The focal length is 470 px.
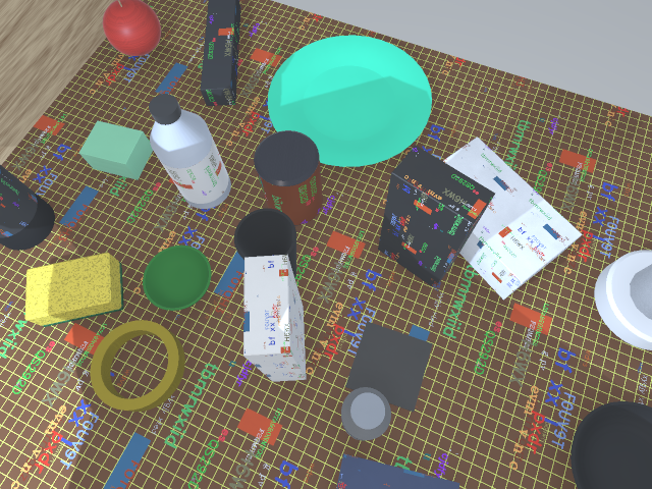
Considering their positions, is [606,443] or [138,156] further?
[138,156]

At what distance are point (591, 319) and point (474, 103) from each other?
33.4 centimetres

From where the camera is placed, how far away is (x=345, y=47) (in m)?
0.719

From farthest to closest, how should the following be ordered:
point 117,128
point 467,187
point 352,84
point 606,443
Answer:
point 352,84
point 117,128
point 606,443
point 467,187

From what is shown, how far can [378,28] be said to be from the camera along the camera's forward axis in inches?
78.42

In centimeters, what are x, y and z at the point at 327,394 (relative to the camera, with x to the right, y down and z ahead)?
(0.2, 17.0, 53.5)

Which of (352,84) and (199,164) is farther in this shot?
(352,84)

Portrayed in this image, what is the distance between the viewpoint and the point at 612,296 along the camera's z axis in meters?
0.532

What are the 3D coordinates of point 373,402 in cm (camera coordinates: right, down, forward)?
(4.1, 13.9, 41.4)

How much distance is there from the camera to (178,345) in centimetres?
54.6

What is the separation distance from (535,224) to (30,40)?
791 mm

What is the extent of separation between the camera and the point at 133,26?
0.681 metres

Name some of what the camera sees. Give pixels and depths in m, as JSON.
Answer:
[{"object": "sponge", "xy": [73, 289], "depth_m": 0.554}, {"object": "bottle", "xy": [188, 153], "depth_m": 0.523}, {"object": "block", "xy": [116, 150], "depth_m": 0.624}, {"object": "tile", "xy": [390, 365], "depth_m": 0.543}]

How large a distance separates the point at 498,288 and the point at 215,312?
0.342 m

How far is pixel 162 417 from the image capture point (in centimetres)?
53.1

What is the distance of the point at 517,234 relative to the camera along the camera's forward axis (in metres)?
0.532

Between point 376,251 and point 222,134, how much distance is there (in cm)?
28.0

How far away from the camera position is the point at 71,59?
0.830 m
